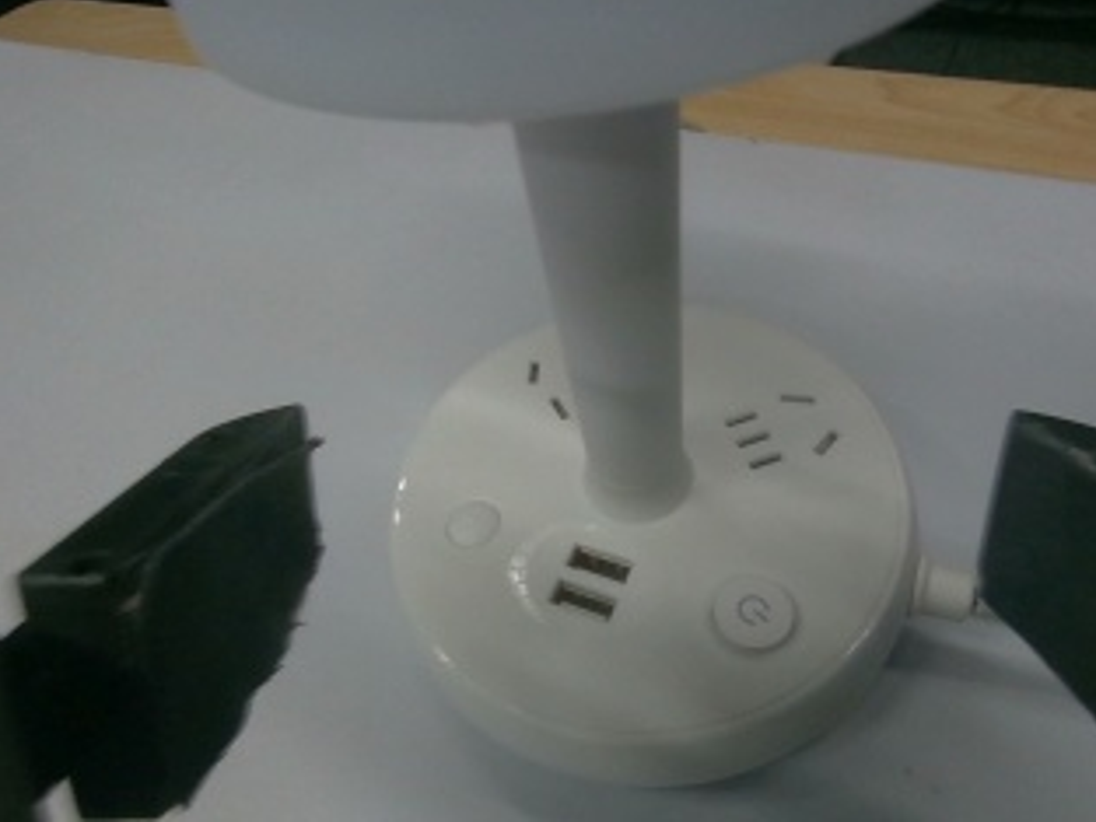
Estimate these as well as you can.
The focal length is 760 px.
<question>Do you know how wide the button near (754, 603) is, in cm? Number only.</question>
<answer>1.5</answer>
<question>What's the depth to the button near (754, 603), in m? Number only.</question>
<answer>0.148</answer>
